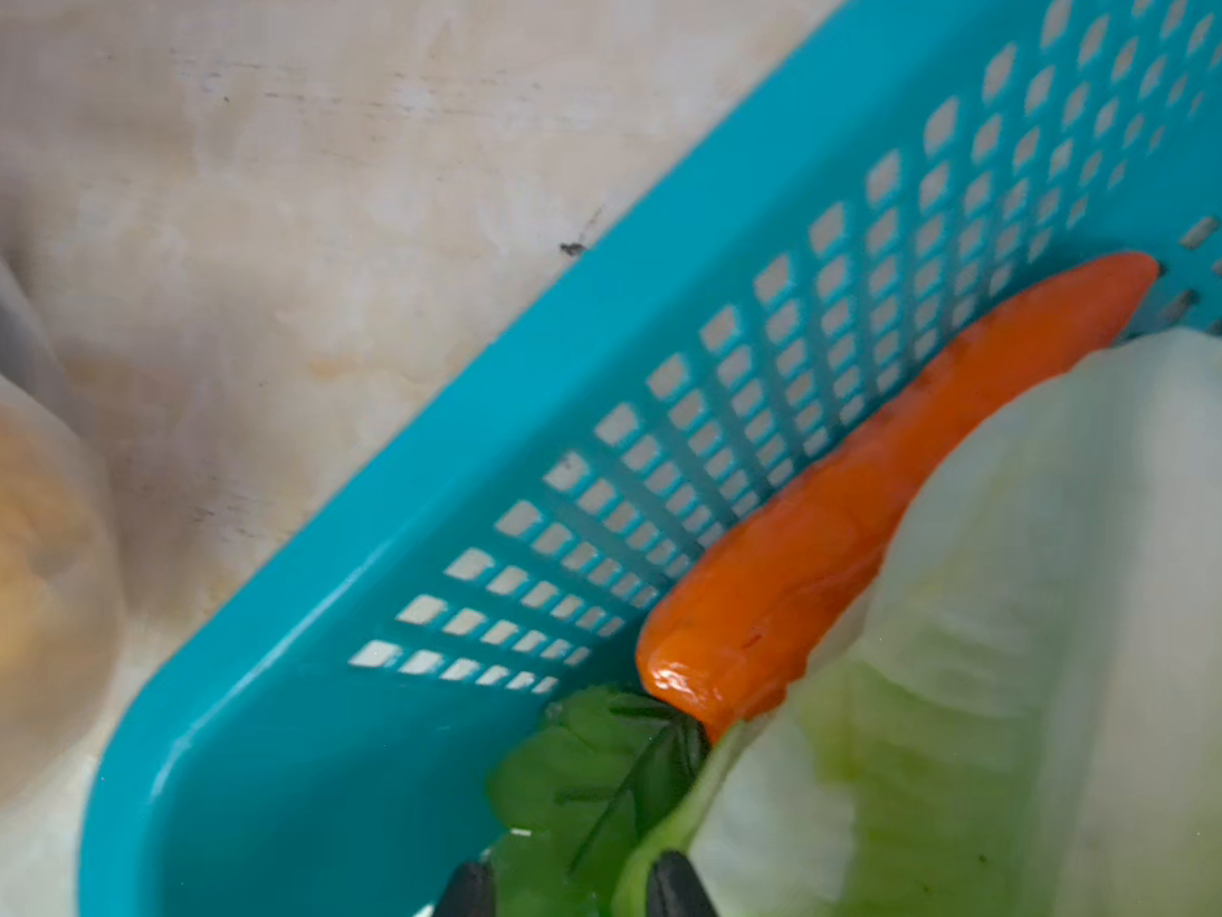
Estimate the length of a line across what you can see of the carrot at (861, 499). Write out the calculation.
True size ≈ 13.1 cm
Endpoints: (671, 704), (1080, 266)
Size in pixels = √((1080 − 671)² + (704 − 266)²) = 599 px
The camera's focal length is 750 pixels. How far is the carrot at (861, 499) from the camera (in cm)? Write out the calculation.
Distance = focal length × true size ÷ size in pixels = 750 × 13.1 ÷ 599 = 16.4 cm
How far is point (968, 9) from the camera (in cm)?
9.7
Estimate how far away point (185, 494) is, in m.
0.243
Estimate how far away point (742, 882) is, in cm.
12.0
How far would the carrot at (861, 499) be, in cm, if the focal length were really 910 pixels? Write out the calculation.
Distance = focal length × true size ÷ size in pixels = 910 × 13.1 ÷ 599 = 19.9 cm
